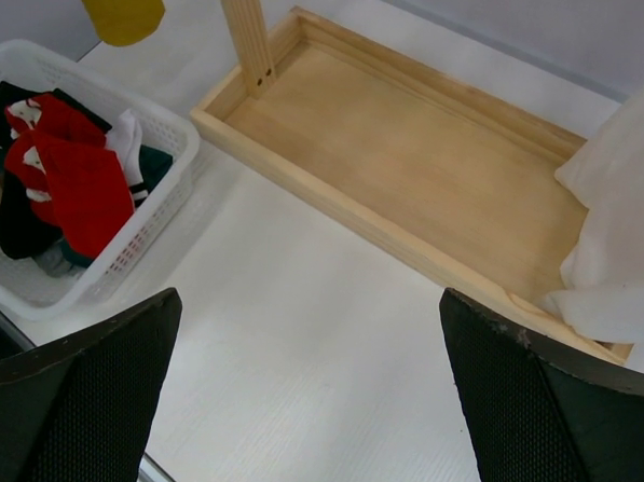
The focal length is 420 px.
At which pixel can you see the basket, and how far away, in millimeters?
(158,116), 491 millimeters

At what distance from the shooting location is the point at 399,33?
2.133 feet

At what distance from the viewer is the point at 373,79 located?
611 millimetres

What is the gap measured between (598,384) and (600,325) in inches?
13.40

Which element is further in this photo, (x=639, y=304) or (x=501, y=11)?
(x=501, y=11)

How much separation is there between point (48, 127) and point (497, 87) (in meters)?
0.581

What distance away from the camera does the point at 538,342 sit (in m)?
0.098

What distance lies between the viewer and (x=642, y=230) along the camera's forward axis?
378 millimetres

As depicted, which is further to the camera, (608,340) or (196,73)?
(196,73)

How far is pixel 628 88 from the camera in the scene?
58.0 cm

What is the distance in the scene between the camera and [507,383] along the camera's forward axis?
99 mm

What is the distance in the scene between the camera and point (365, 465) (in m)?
0.426

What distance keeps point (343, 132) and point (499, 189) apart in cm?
21.7

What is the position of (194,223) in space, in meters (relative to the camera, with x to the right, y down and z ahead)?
(-0.165, -0.022, 0.546)

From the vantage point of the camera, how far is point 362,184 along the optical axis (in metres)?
0.546

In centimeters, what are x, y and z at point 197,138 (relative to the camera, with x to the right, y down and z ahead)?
(-13.9, -11.5, 47.2)

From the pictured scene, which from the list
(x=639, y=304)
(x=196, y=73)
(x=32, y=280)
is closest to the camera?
(x=639, y=304)

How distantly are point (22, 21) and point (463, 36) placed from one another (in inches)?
26.72
